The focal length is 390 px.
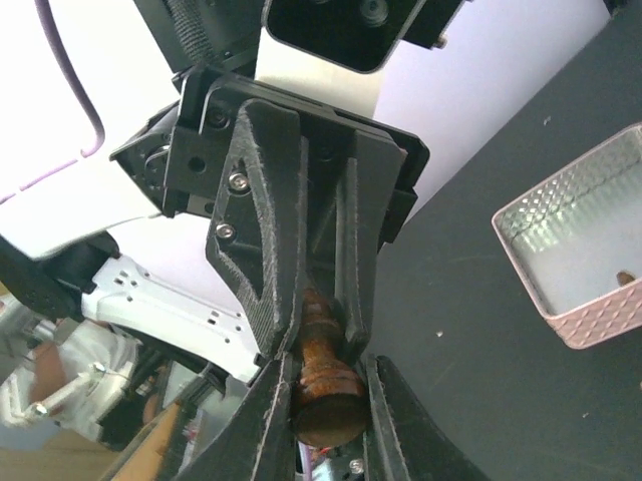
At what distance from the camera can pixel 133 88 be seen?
59.1 centimetres

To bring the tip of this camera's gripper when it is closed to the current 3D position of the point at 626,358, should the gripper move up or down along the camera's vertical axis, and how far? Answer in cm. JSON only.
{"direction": "down", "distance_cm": 6.1}

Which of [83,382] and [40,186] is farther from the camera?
[83,382]

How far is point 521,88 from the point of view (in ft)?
2.360

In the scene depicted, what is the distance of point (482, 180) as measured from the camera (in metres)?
0.610

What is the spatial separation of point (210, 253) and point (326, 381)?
87 millimetres

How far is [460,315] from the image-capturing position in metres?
0.469

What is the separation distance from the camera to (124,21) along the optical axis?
1.804 feet

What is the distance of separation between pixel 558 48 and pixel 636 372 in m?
0.635

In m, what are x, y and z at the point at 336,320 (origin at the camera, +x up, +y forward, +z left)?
(-0.020, 0.102, -0.005)

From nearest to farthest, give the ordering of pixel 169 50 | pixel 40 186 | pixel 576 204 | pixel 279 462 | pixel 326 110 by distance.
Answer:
pixel 279 462
pixel 326 110
pixel 169 50
pixel 40 186
pixel 576 204

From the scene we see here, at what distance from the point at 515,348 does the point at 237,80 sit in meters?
0.376

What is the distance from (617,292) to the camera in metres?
0.298

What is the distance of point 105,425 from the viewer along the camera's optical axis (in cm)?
140.5

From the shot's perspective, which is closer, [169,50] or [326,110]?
[326,110]

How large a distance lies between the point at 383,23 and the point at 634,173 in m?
0.422

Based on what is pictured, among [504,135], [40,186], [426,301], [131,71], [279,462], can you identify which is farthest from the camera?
[504,135]

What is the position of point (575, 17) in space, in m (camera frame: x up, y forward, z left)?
(0.399, 0.690, -0.459)

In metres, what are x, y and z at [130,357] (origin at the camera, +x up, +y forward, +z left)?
(-0.441, 1.487, 0.710)

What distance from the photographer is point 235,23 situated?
0.185 meters

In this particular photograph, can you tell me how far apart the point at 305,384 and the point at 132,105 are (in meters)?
0.641

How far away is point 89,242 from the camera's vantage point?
40.3 centimetres

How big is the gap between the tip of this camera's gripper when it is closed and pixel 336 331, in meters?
0.012

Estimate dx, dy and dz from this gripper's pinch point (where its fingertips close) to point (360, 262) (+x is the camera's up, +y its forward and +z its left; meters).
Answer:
(0.028, 0.010, -0.009)

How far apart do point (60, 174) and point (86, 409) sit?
148.7 cm

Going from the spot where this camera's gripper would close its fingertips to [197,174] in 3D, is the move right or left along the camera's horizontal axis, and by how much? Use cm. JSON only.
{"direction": "left", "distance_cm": 5.2}

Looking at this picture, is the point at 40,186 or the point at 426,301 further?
the point at 426,301
